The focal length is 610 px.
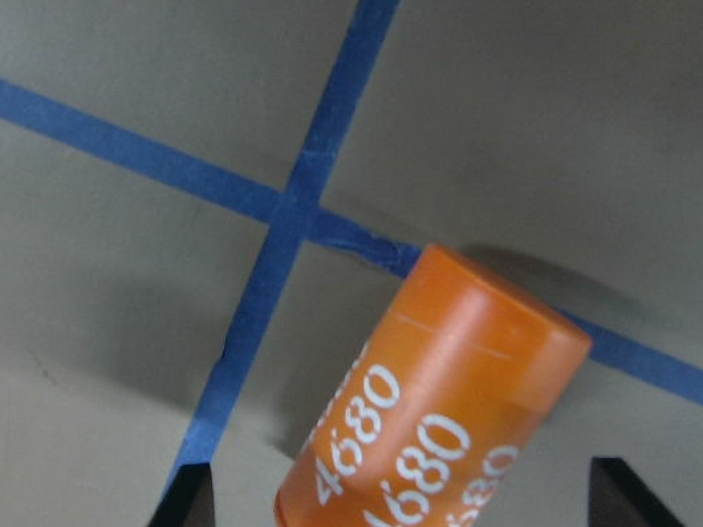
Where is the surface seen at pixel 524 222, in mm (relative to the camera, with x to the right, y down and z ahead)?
(49, -12, 175)

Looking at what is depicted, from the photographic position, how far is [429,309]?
142 mm

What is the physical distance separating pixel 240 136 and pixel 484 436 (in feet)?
0.329

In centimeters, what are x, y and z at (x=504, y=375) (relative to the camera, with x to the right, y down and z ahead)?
(3.3, 2.4, 13.5)

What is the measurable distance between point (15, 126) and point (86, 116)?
0.067ft

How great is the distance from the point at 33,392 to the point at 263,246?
0.082 m

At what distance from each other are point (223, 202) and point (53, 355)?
0.068 m

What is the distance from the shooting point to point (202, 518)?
0.137 m

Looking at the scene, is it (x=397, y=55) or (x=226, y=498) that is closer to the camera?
(x=397, y=55)

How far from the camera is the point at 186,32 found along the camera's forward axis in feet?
0.540

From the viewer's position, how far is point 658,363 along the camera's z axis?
0.182 metres

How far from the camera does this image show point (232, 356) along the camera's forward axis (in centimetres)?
18.1

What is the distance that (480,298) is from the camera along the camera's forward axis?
0.136m

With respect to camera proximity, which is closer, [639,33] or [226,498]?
[639,33]

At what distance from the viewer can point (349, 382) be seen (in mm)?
155

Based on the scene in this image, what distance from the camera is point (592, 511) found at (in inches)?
5.72

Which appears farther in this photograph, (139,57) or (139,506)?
(139,506)

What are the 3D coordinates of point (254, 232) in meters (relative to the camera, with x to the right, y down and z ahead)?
(-0.028, -0.009, 0.174)

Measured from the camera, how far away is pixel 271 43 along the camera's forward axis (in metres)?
0.165

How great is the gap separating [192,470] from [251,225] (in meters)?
0.067
